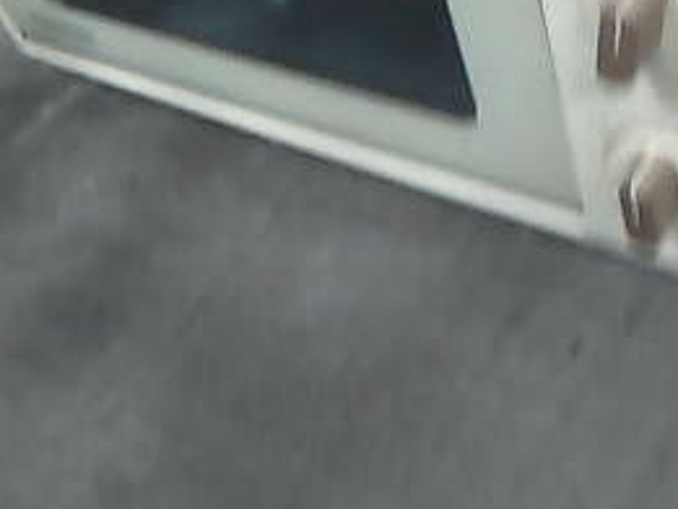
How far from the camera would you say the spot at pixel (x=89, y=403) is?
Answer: 457 millimeters
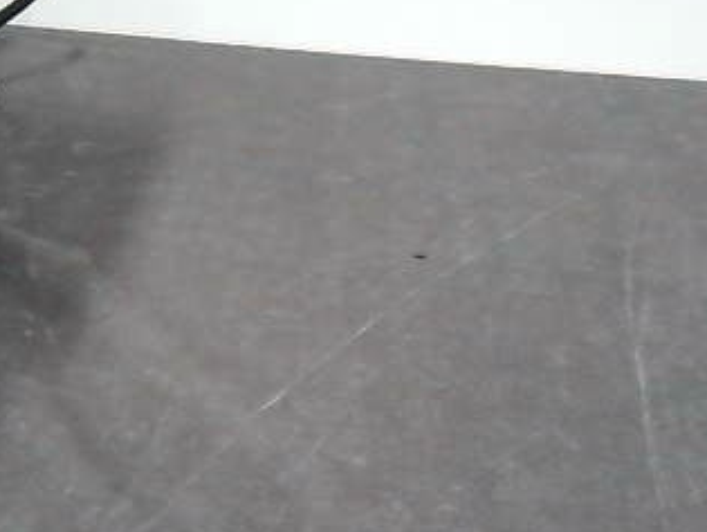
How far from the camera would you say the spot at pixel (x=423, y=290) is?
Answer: 427 millimeters
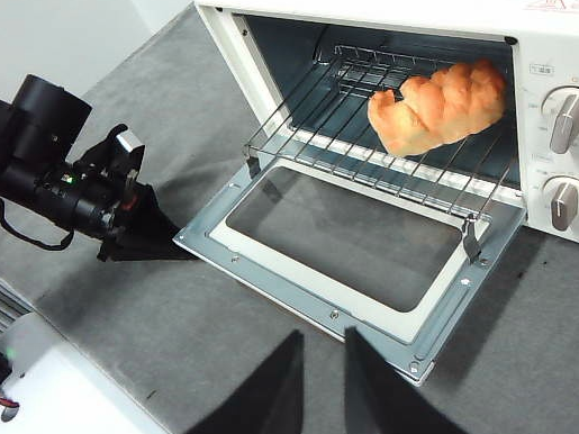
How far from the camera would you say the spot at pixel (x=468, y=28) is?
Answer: 292 millimeters
